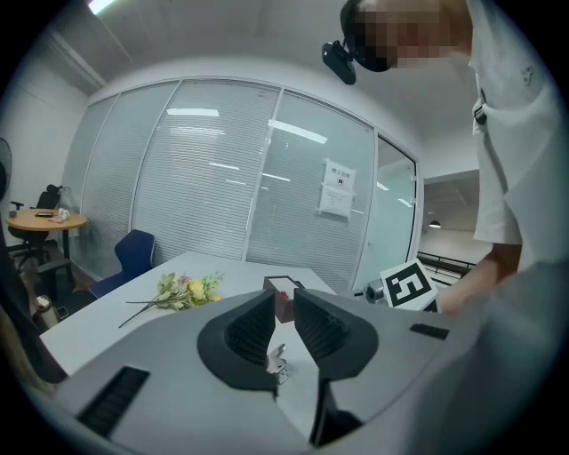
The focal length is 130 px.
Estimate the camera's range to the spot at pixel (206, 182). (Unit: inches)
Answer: 36.6 in.
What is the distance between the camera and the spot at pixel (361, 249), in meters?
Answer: 1.204 m.
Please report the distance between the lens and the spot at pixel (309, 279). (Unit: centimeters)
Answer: 86.9 cm.
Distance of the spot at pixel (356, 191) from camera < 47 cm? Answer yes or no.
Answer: No.
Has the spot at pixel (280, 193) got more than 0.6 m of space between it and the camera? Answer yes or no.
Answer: Yes.
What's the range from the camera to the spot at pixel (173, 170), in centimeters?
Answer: 87.0 cm.
